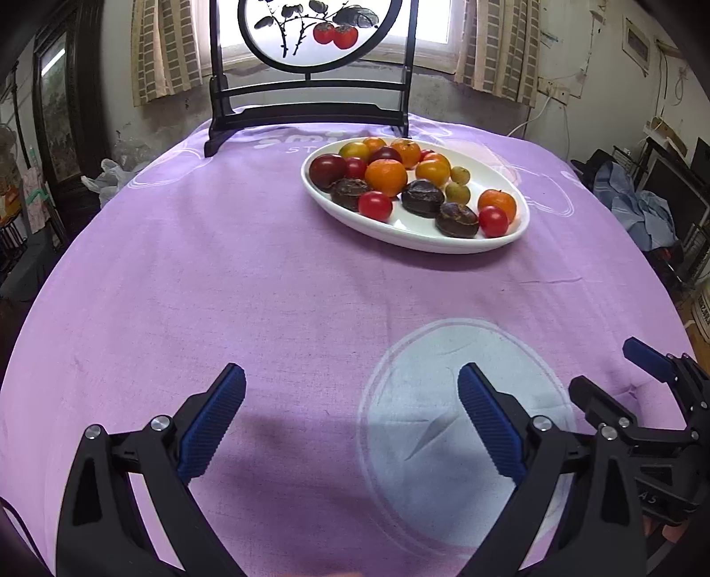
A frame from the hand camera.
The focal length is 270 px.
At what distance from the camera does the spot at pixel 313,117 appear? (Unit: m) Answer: Approximately 0.415 m.
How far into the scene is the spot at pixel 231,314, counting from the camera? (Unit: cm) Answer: Approximately 18.1 cm.
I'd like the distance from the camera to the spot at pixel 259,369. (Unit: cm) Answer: That's 15.7 cm.
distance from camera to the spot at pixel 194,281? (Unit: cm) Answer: Close to 19.8 cm.
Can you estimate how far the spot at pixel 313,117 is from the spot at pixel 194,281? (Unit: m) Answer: They're about 0.378 m apart.
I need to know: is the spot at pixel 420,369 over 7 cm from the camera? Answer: Yes.
